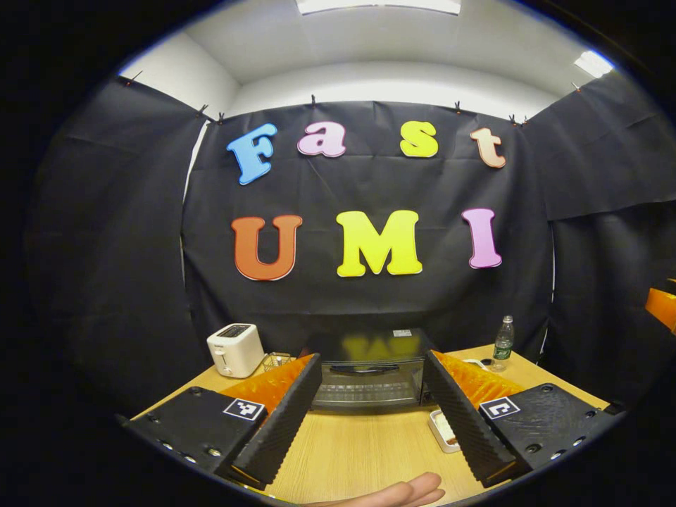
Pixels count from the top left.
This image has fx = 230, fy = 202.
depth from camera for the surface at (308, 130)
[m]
0.880
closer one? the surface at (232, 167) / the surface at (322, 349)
surface at (322, 349)
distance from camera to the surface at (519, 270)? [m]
0.737
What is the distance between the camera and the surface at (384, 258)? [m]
0.819
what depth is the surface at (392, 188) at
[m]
0.850
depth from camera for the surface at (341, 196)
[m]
0.854
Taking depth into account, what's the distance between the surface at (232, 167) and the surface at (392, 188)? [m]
0.724
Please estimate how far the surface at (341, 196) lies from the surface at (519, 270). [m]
0.842
